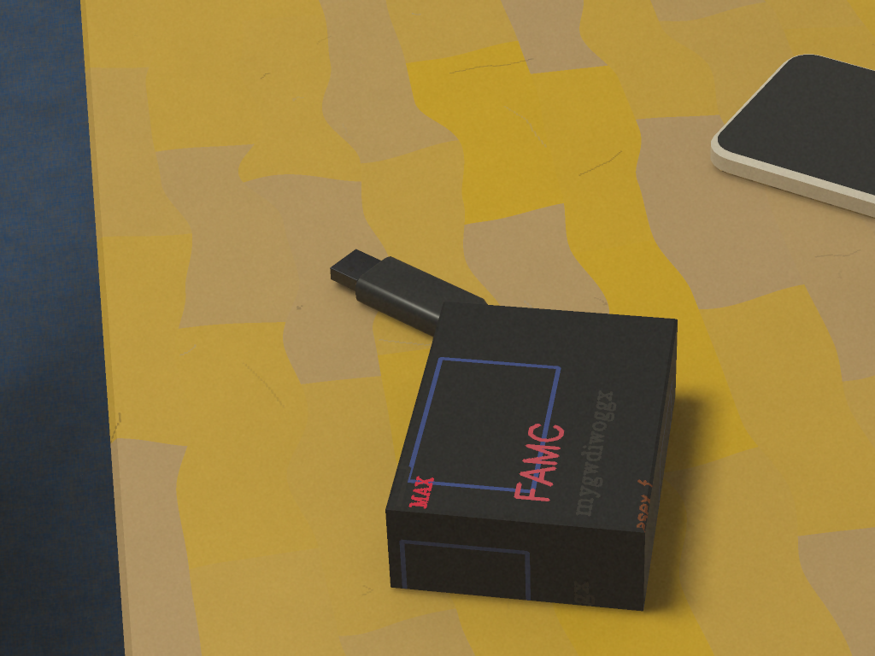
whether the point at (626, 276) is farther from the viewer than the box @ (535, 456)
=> Yes
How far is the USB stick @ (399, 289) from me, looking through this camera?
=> 700 mm
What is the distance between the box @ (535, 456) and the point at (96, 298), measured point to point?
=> 1472 mm
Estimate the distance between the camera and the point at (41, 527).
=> 1821 mm
